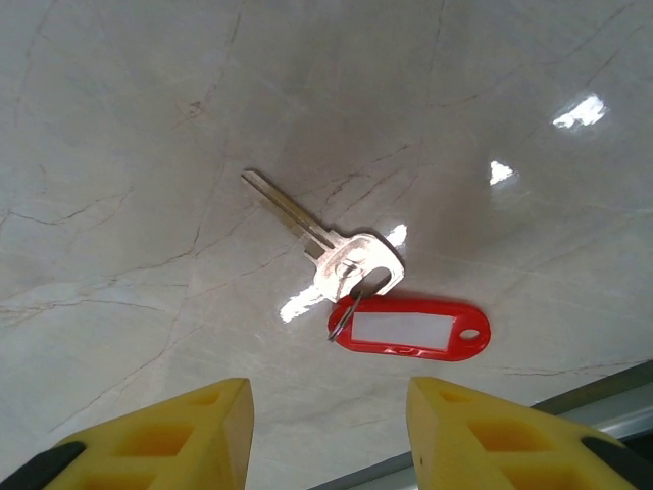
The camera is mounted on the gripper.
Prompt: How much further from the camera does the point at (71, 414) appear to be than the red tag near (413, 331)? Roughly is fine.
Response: Roughly 58 mm.

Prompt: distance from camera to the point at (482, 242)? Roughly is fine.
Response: The camera is 105 mm from the point at (482, 242).

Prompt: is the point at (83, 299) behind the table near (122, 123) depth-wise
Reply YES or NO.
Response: YES

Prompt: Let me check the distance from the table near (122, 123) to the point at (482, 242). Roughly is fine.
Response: ~100 mm

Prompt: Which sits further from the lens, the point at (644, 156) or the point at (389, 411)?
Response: The point at (389, 411) is the farther one.

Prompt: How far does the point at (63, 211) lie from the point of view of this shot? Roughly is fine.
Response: Somewhere near 124 mm.

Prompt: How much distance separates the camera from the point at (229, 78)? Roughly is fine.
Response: Looks like 96 mm.

